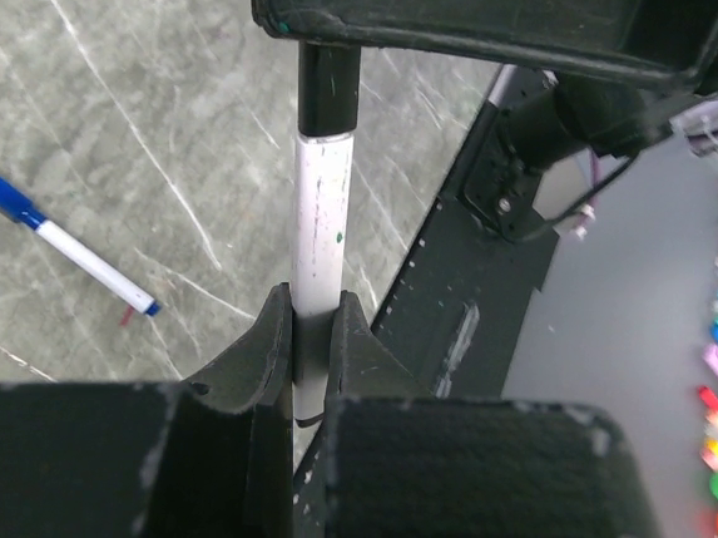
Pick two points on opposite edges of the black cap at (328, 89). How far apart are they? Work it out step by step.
Actual span ≈ 1.2 cm
Endpoints: (298, 89), (357, 89)
Apparent span = 357 - 298 = 59 px
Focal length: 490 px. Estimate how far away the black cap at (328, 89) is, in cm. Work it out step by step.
Distance = focal length × actual span / apparent span = 490 × 1.2 / 59 = 10.0 cm
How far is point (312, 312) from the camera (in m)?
0.118
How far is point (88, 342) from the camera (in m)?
0.249
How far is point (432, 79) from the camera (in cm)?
42.6
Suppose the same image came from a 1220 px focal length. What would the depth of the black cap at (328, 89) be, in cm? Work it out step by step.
Distance = focal length × actual span / apparent span = 1220 × 1.2 / 59 = 24.8 cm
